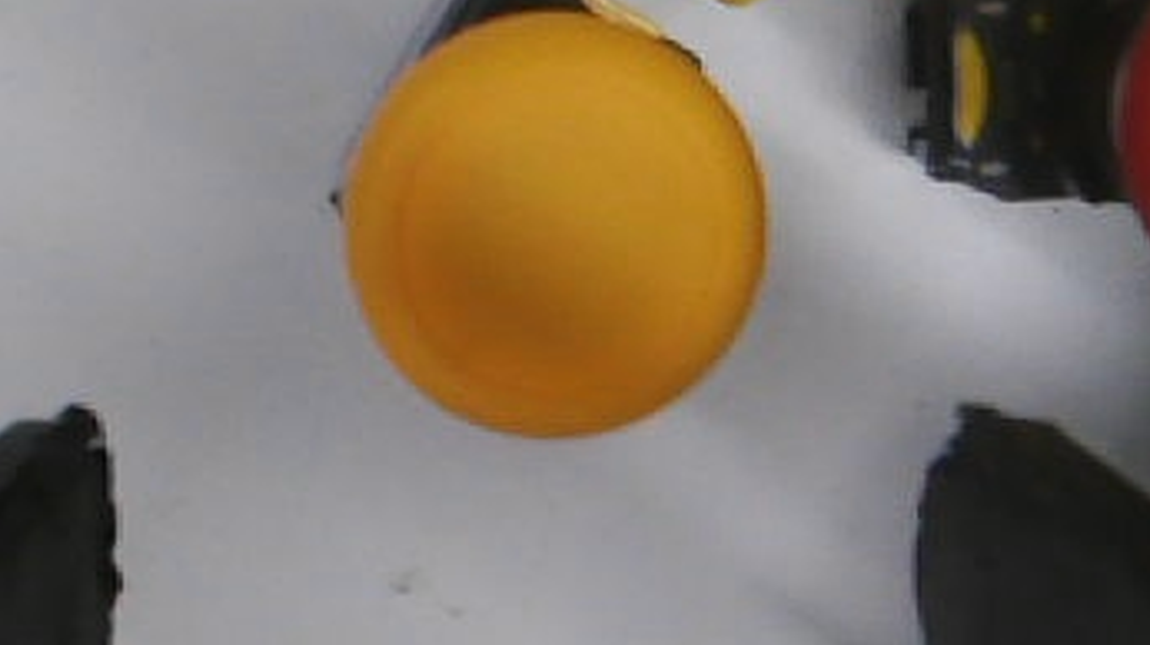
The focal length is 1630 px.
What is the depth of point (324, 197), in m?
0.218
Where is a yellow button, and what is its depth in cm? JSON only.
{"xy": [556, 191], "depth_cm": 14.4}
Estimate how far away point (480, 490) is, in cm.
22.6
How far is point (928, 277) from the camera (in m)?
0.227
